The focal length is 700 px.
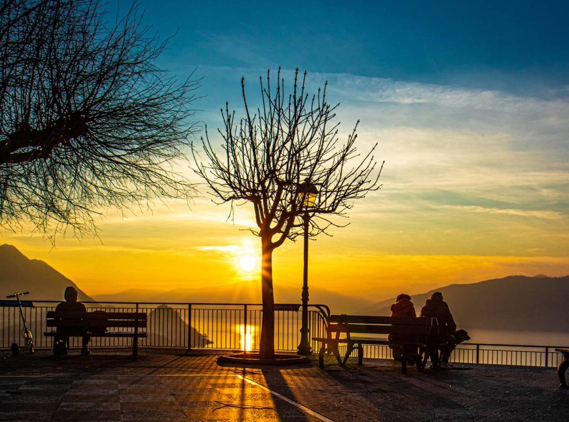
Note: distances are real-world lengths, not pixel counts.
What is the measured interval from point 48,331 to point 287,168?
7.06 meters

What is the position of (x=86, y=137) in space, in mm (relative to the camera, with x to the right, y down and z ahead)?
(-4072, -1502, 14359)

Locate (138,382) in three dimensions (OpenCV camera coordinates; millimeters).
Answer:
(-2428, 2843, 11586)

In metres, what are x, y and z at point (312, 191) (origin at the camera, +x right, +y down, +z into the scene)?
(0.68, -0.47, 17.17)

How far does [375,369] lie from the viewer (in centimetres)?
1444

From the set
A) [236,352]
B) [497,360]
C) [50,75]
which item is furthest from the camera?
[497,360]

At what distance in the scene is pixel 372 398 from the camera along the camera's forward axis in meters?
10.2

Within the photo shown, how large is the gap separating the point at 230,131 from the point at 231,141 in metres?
0.28

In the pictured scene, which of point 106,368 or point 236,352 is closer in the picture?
point 106,368

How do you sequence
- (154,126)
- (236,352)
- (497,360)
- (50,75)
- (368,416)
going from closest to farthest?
(368,416)
(50,75)
(154,126)
(236,352)
(497,360)

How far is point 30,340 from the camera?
16.8m

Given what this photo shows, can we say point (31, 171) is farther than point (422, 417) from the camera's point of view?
Yes

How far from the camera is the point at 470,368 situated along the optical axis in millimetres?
14961

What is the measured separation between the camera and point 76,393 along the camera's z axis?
398 inches

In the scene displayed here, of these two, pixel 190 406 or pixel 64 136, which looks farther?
pixel 64 136

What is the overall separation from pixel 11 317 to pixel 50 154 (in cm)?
685

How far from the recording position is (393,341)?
14547 millimetres

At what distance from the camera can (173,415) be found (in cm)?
869

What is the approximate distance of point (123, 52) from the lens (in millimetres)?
14578

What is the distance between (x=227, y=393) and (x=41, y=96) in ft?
21.8

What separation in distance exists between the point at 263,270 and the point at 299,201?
6.09 feet

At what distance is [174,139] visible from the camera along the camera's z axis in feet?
50.9

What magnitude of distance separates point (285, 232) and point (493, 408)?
7764 millimetres
